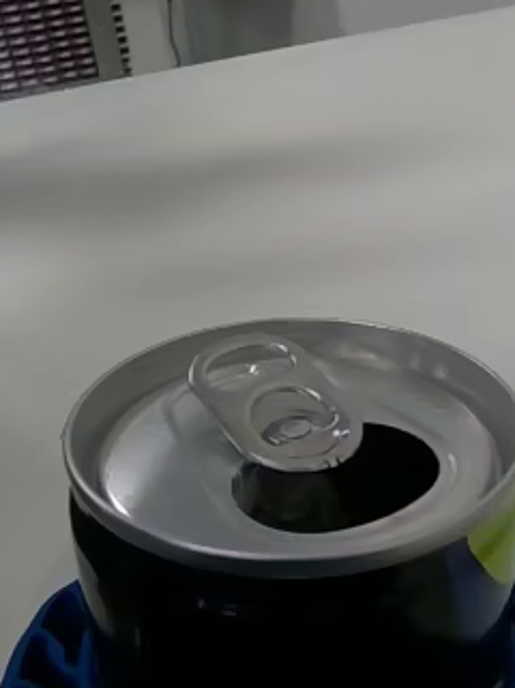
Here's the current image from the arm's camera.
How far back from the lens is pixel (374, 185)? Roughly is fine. Approximately 0.45 metres.
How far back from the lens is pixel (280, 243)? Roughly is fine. Approximately 0.40 metres.
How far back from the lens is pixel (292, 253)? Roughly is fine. Approximately 0.39 metres.
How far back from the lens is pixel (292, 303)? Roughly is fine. Approximately 0.35 metres.
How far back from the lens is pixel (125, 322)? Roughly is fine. Approximately 0.36 metres.
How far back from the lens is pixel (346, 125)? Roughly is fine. Approximately 0.54 metres.
